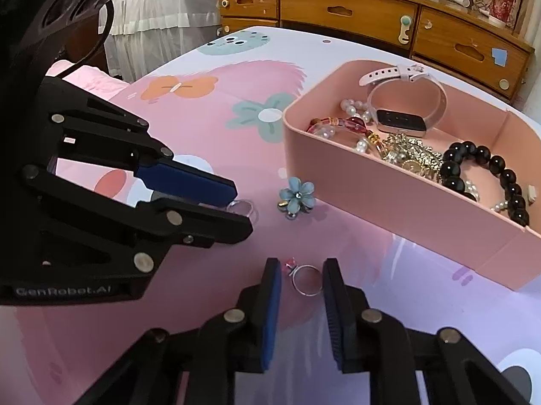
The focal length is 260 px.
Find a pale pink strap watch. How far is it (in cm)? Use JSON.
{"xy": [389, 120], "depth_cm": 20.1}
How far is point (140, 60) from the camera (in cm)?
126.8
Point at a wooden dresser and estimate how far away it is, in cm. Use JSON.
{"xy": [431, 30], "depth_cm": 56.0}
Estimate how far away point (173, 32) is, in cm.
100.8
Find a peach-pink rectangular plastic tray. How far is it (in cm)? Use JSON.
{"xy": [407, 205], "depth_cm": 12.6}
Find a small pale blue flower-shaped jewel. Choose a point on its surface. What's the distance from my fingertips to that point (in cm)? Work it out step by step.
Where the fingertips would meet: pixel (303, 269), depth ≈ 12.9 cm
Small pale blue flower-shaped jewel: pixel (299, 197), depth ≈ 14.8 cm
Forward = object depth - fingertip depth = 14.8 - 12.9 = 1.9 cm
Right of the fingertips ≈ -0.2 cm
Down from the fingertips ≈ -3.6 cm
Straight-line distance = sqrt(forward^2 + right^2 + down^2) = sqrt(1.9^2 + (-0.2)^2 + (-3.6)^2) = 4.1 cm
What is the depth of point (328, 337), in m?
0.111
